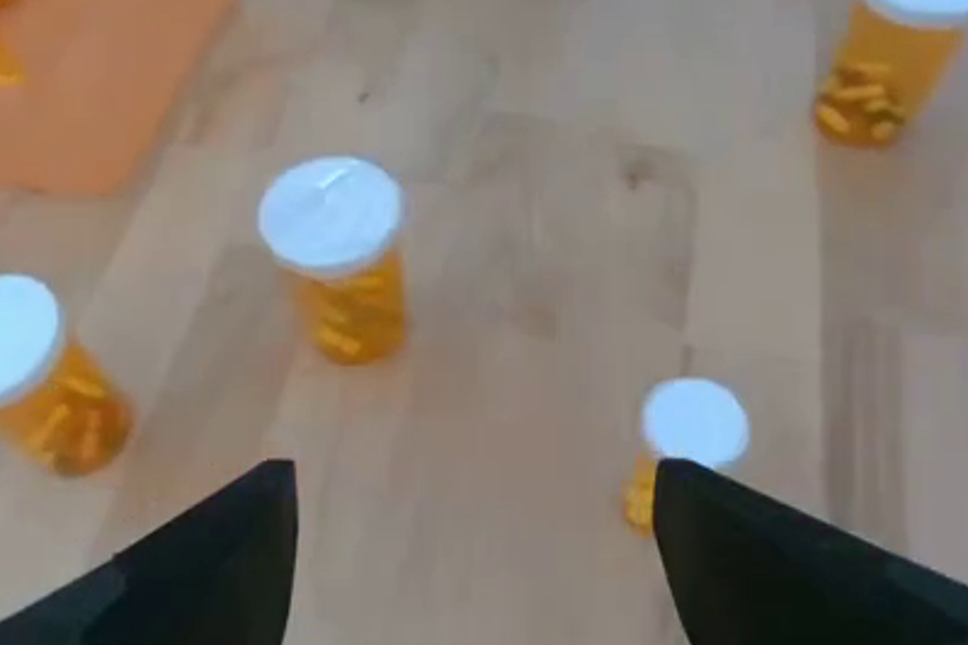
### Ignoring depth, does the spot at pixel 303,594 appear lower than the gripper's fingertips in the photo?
yes

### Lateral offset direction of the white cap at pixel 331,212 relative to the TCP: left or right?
left

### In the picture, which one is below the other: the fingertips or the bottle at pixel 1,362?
the fingertips

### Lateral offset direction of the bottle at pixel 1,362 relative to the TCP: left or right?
left

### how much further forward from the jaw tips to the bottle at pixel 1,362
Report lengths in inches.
5 in

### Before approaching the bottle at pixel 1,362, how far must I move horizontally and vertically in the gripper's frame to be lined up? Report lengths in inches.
left 5 in; down 1 in

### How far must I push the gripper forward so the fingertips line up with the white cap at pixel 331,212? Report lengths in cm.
15 cm

